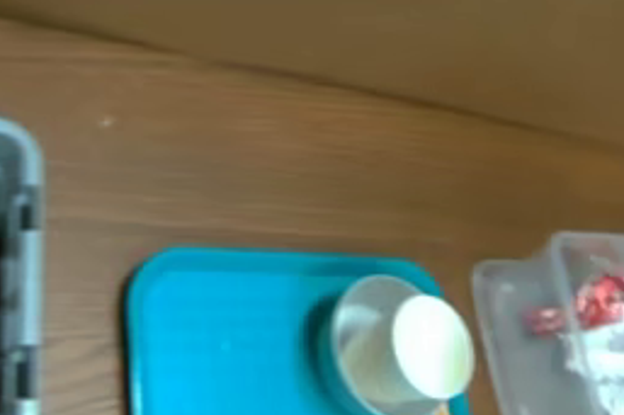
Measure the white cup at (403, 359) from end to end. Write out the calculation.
Physical size ≈ 9.9 cm
Edges: (352, 386), (467, 328)
Apparent size = √((467 - 352)² + (386 - 328)²) = 129 px
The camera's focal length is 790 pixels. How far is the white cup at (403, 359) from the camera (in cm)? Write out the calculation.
Depth = focal length × physical size / apparent size = 790 × 9.9 / 129 = 60.6 cm
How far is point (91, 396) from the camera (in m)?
0.53
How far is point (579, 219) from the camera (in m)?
0.91
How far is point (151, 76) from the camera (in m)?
0.66
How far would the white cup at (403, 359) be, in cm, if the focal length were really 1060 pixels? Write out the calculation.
Depth = focal length × physical size / apparent size = 1060 × 9.9 / 129 = 81.3 cm
